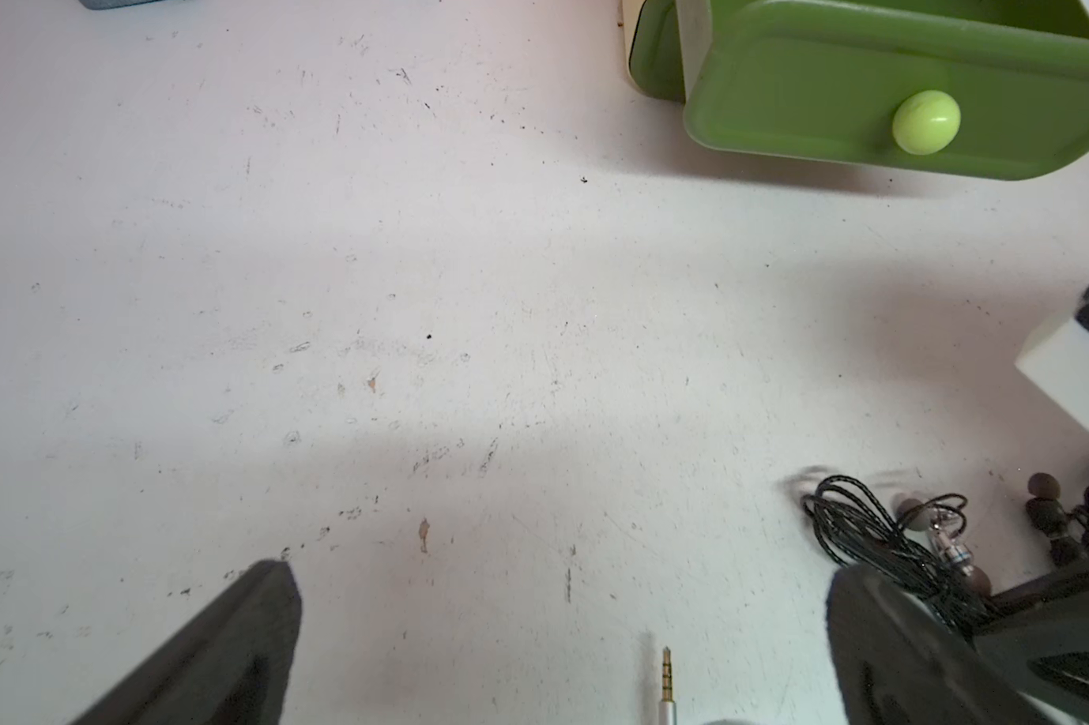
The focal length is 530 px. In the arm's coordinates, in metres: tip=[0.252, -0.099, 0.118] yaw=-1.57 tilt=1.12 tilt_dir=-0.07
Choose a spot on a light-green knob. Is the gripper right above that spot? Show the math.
Light-green knob: at (928, 119)
Spot straight below the gripper: (525, 653)
Offset right in the picture ≈ 0.145 m
Offset up in the picture ≈ 0.165 m
Picture right, in the arm's axes = (cos(yaw), sin(yaw)) = (cos(-1.57), sin(-1.57)) = (0.001, -1.000)
Picture up, in the arm's axes = (-sin(yaw), cos(yaw)) = (1.000, 0.001)
Move = offset right × picture right + offset up × picture up = 0.145 × (0.001, -1.000) + 0.165 × (1.000, 0.001) = (0.165, -0.145) m
New position = tip + move = (0.252, -0.099) + (0.165, -0.145) = (0.417, -0.244) m
Distance to move = √(0.165² + (-0.145)²) = 0.220 m
Lined up (within 0.02 m)? 0.220 ≥ 0.02, so no
